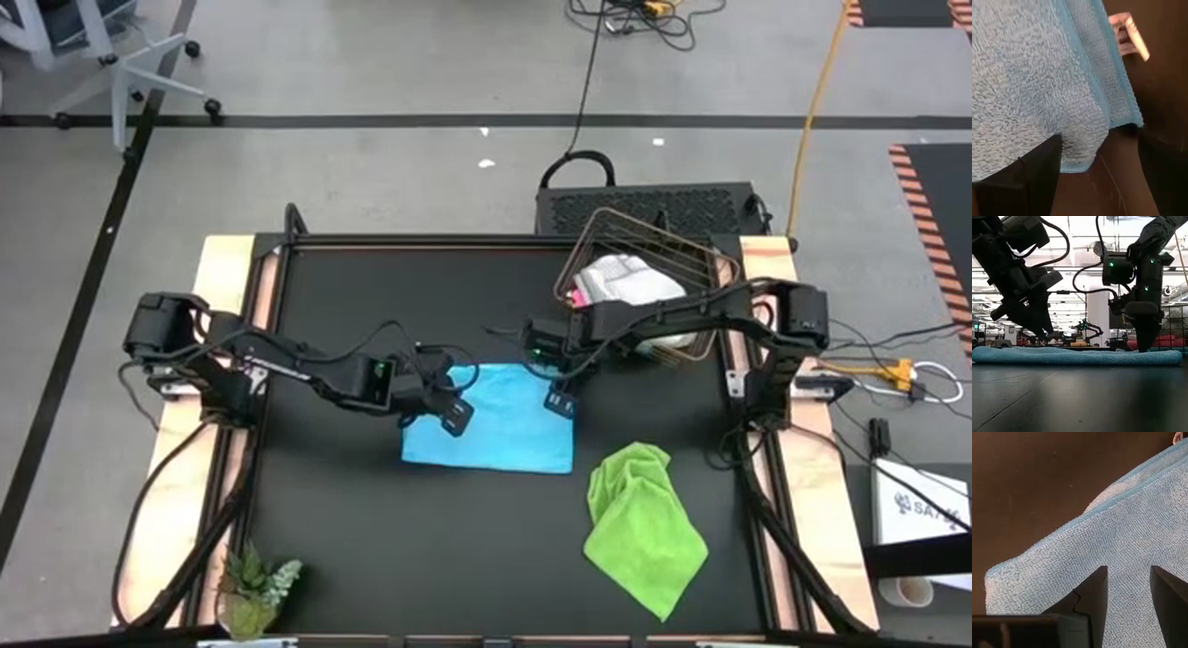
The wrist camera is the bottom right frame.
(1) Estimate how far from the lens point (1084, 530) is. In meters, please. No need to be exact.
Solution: Point (1084, 530) sits about 0.16 m away.
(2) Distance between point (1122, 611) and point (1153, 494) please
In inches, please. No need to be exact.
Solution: About 4 in.
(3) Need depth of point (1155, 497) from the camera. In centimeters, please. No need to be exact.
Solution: Roughly 17 cm from the viewpoint.
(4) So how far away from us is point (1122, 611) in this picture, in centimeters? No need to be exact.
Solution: 15 cm or so.
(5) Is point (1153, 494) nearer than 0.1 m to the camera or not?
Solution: nope
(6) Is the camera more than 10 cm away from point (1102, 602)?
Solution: nope
